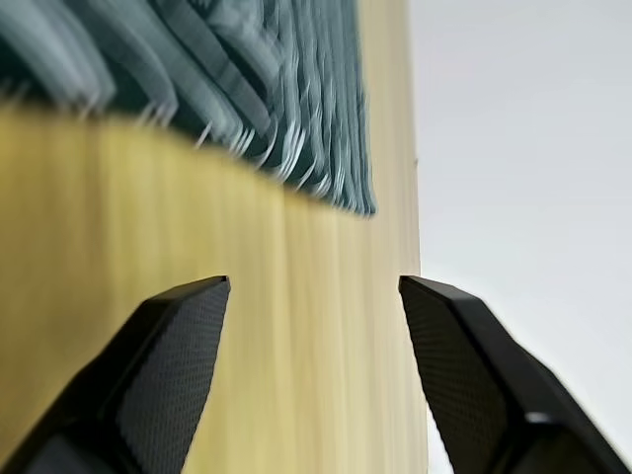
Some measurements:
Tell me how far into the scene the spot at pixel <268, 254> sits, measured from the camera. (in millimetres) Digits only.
168
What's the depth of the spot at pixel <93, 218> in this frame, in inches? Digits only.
3.5
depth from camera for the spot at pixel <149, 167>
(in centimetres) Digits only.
10.5
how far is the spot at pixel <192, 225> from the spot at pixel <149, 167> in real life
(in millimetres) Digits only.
26
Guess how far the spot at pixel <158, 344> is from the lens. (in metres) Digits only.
0.062
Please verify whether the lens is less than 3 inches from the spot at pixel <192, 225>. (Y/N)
N
